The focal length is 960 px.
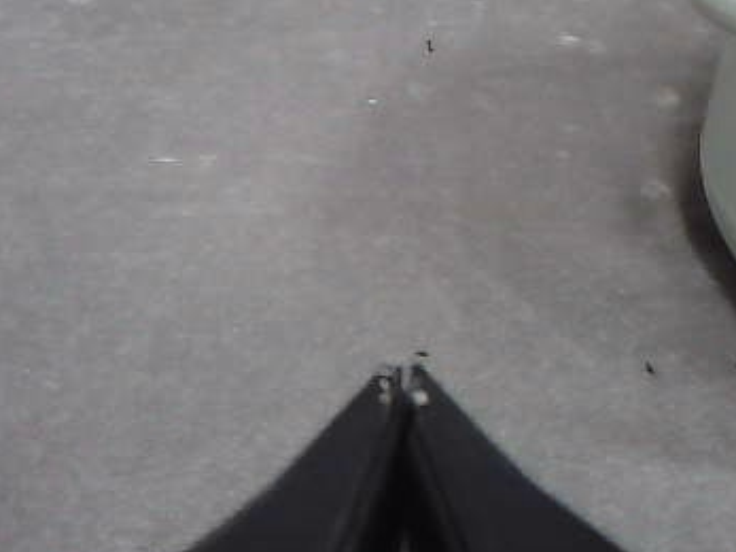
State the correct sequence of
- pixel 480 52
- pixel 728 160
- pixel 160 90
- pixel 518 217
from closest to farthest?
pixel 728 160 < pixel 518 217 < pixel 160 90 < pixel 480 52

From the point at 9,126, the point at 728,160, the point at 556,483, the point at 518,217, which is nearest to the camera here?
the point at 556,483

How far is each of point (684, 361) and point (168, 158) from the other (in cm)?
23.0

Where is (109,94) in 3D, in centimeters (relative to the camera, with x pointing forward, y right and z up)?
(46.5, -12.5, 8.8)

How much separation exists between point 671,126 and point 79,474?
0.965ft

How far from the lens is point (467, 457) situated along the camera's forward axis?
4.05 inches

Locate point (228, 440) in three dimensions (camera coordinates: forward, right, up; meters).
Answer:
(0.285, -0.040, -0.047)

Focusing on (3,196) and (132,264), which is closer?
(132,264)

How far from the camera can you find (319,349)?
31.6cm

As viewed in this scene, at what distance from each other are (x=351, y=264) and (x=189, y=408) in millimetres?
86

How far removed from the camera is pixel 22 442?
0.942ft

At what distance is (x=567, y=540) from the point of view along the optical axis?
86mm

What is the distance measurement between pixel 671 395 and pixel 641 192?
0.118 m

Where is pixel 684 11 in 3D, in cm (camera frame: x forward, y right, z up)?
(53.7, 18.1, 15.1)

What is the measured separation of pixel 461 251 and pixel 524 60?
173 mm

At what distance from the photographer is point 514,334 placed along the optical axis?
32.0 cm

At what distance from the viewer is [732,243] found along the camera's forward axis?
322 mm

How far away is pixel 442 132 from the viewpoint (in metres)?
0.431

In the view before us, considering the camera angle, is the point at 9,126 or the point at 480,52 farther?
the point at 480,52

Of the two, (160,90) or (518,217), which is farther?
(160,90)

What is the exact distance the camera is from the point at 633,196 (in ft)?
1.261

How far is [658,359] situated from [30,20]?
405 mm

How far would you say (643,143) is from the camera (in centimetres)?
41.9
